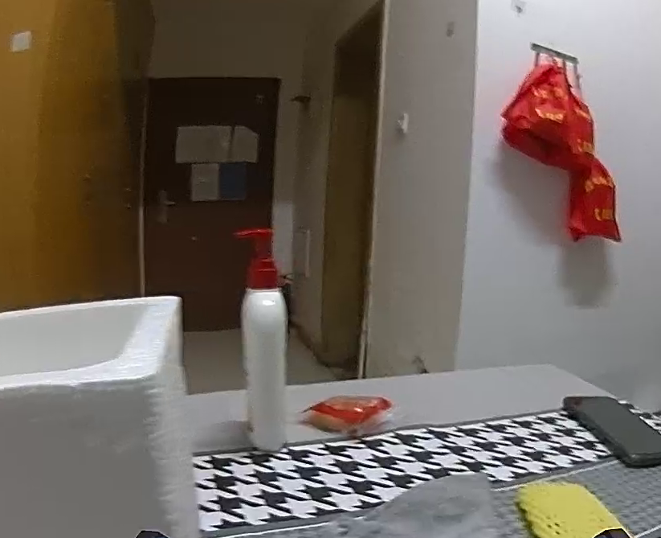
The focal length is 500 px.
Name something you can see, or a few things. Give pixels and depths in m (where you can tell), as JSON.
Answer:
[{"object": "red packet", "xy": [349, 413], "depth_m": 0.473}, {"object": "black phone", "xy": [622, 429], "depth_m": 0.444}, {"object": "white pump bottle", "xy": [265, 353], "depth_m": 0.421}, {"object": "yellow foam net sleeve", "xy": [566, 526]}, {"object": "white foam box", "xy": [16, 490], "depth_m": 0.146}]

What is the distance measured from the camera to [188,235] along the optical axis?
3.838 m

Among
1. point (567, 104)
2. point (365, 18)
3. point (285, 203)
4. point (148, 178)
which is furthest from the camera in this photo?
point (285, 203)

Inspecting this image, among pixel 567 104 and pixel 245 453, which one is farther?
pixel 567 104

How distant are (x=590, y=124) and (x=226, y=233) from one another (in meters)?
2.992

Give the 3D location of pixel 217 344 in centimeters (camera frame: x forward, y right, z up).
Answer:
(353.6, -83.2, -52.8)

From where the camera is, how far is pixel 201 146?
148.74 inches

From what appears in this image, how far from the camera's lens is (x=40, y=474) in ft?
0.489

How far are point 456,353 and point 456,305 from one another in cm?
15.4

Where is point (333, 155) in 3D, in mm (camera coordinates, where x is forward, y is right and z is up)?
(2921, 10, 683)

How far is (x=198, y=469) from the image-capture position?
1.297 ft

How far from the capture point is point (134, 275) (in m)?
3.413

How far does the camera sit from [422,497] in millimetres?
317

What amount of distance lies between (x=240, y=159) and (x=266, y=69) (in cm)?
78.4

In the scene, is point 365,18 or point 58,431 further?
point 365,18

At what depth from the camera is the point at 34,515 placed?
14.9 centimetres

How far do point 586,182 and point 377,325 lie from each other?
43.91 inches

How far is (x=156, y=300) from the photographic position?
0.308 metres
